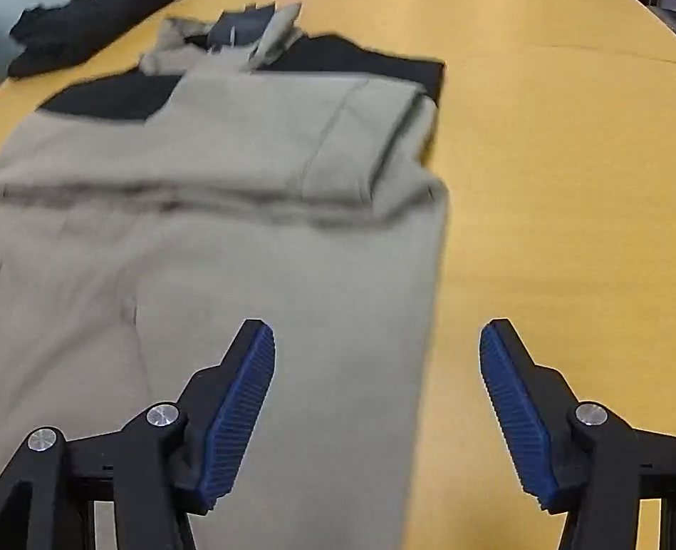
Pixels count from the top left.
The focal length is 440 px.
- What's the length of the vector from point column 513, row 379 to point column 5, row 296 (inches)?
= 15.2
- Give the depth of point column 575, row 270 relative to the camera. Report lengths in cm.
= 24.8
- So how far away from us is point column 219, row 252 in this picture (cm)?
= 29.7
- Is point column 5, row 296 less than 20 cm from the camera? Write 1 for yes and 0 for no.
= 0
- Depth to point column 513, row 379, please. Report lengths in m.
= 0.087
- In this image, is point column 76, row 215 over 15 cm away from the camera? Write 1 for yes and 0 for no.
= 1
